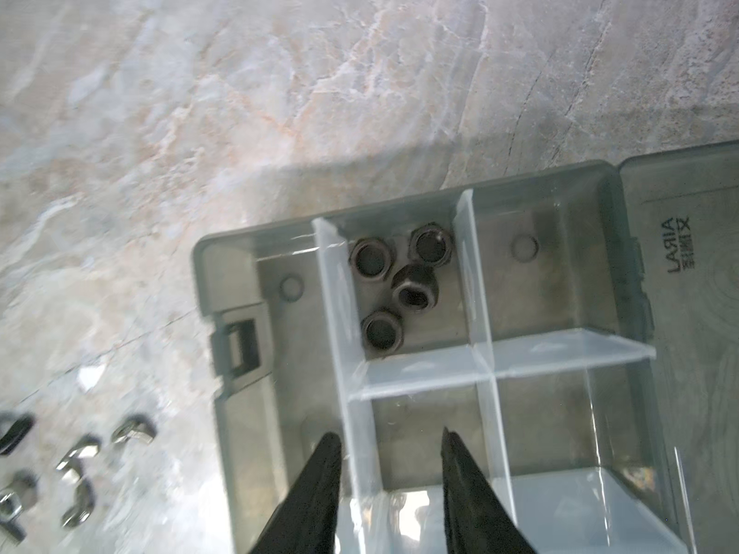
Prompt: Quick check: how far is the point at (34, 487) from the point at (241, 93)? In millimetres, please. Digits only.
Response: 273

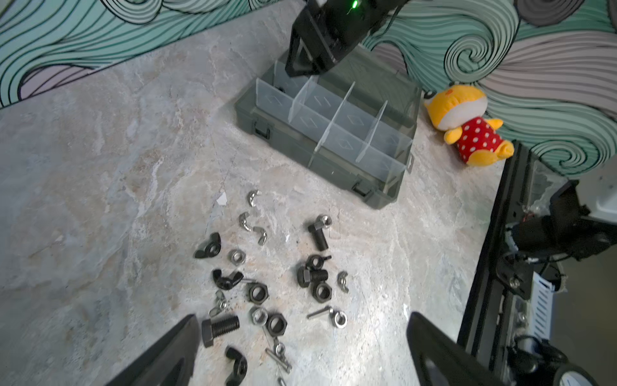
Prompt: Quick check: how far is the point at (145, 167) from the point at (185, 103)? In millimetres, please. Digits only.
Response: 134

